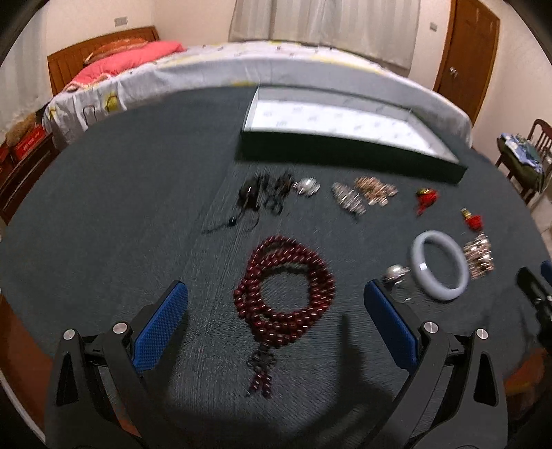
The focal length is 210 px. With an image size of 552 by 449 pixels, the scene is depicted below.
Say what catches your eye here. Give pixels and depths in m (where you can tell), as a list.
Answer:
- silver chain (348, 199)
- rose-gold chain (376, 190)
- bench (102, 207): 0.174 m

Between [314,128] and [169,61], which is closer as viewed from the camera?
[314,128]

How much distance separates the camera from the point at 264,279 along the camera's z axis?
14.1cm

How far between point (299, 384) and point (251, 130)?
0.216 meters

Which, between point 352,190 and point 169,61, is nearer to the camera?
point 352,190

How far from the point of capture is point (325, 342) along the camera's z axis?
0.115m

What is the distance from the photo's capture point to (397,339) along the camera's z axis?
2.71 inches

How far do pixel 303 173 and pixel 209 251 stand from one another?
0.405ft

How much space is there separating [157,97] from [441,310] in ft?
2.773

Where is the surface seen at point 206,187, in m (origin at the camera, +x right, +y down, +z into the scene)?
(-0.068, -0.035, 0.196)

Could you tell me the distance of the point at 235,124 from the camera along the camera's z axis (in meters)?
0.282

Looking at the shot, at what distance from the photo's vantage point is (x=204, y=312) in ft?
0.402

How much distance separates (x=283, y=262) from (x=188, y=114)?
0.314 meters

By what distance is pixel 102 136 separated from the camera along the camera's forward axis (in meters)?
0.287

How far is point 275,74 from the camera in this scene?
50.9cm

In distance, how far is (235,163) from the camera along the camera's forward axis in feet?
0.725

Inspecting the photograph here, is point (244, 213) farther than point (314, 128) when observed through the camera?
No

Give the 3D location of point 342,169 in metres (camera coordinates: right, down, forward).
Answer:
(0.074, -0.061, 0.227)
